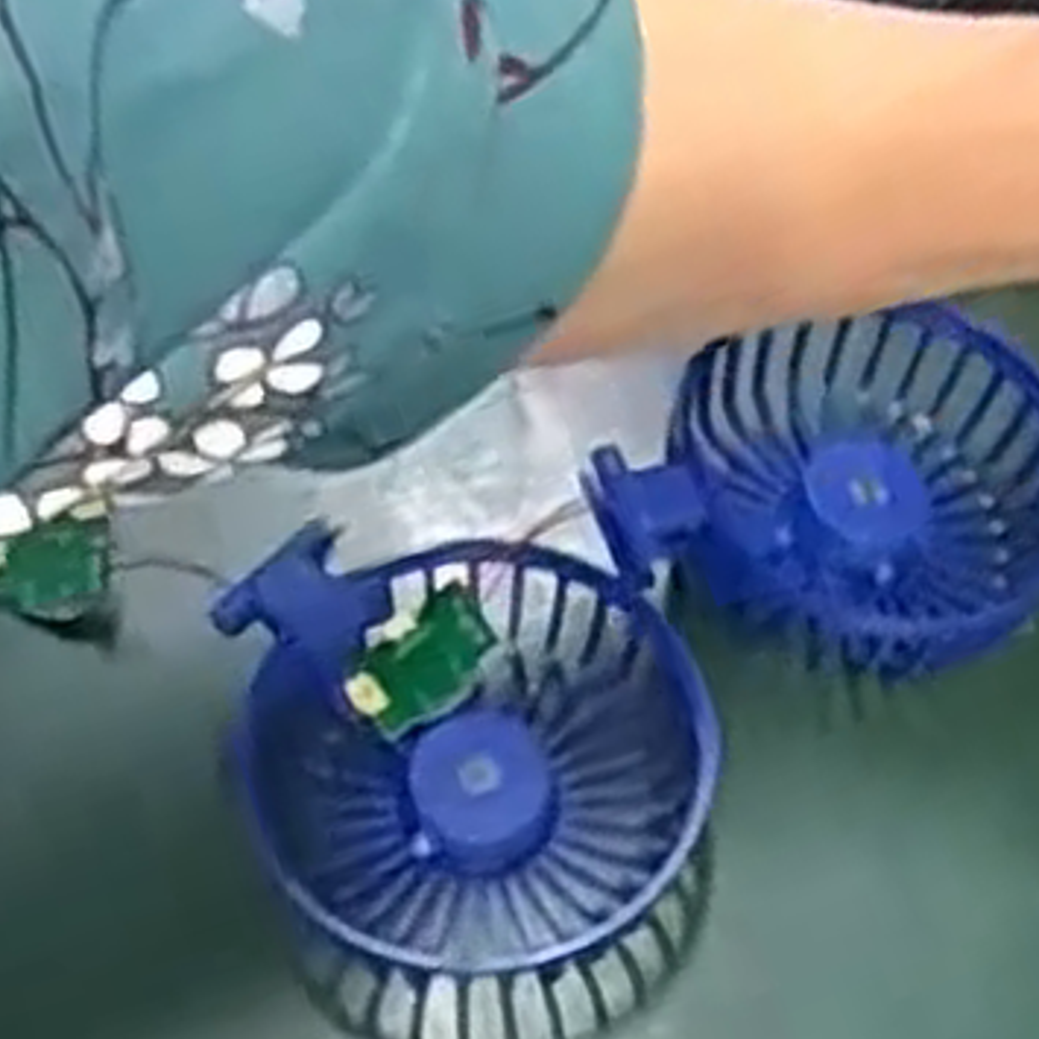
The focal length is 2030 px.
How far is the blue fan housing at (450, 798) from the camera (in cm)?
40.9
